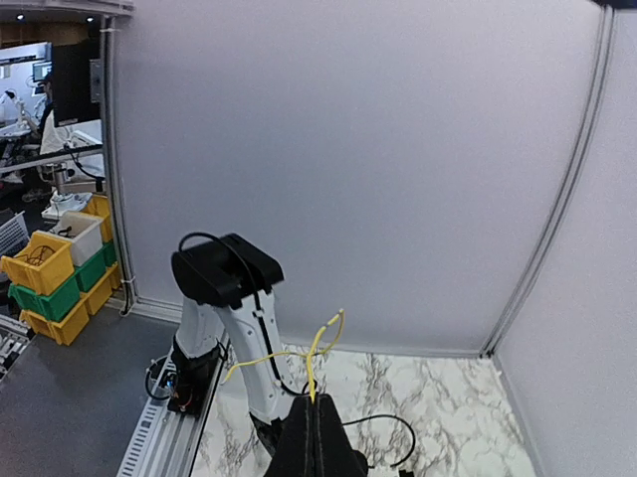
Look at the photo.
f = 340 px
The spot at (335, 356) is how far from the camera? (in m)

0.792m

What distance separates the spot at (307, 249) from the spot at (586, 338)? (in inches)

25.5in

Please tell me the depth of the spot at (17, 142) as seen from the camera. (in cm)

227.6cm

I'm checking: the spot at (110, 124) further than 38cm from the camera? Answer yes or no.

yes

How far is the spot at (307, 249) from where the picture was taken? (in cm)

76.2cm

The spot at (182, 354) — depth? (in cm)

57.0cm

